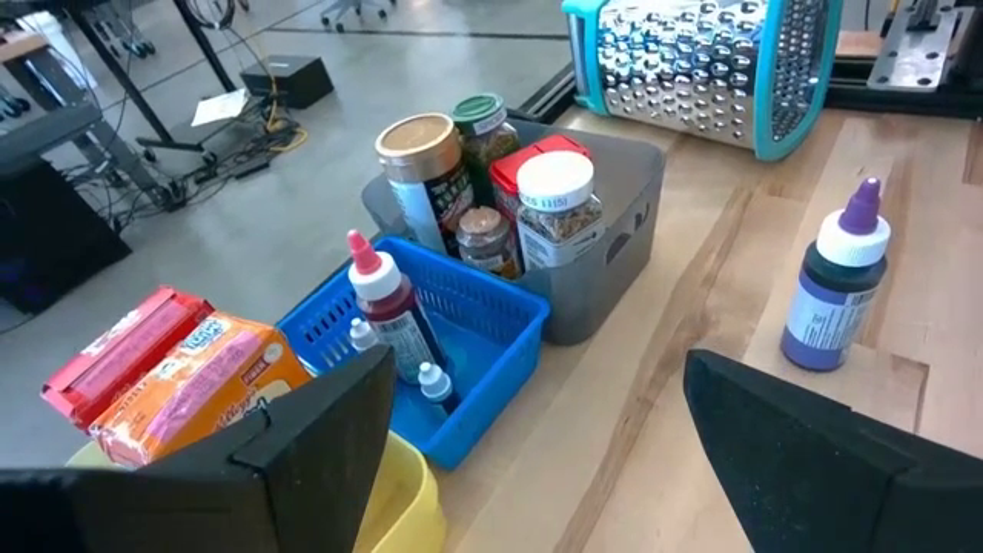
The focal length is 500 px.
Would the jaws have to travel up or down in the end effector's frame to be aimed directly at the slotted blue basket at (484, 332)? Down
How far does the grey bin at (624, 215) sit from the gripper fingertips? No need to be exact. 8 inches
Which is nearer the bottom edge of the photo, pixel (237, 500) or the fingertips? Pixel (237, 500)
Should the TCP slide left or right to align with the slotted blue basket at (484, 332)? Left
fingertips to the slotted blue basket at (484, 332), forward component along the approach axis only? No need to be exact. 9 inches
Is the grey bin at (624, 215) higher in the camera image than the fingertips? Yes
